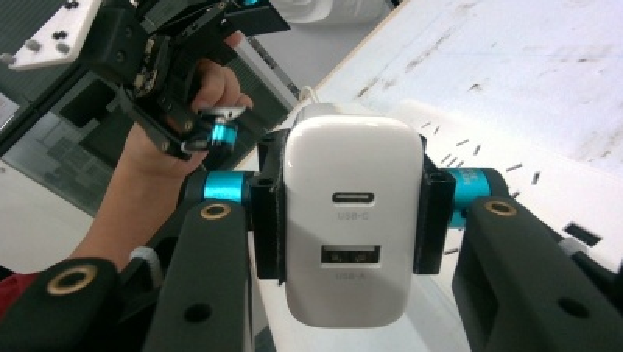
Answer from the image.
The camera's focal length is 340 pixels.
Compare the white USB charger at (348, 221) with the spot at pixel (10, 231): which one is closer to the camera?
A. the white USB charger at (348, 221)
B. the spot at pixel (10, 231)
A
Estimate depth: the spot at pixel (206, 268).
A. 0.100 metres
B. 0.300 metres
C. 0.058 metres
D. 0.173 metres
C
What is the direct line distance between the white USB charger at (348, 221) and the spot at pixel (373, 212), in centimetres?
0.7 centimetres
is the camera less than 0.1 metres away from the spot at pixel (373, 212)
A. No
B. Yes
B
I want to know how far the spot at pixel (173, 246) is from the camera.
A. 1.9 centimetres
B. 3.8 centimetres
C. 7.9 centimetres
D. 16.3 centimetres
C
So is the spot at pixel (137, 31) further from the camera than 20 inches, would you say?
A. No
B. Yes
A
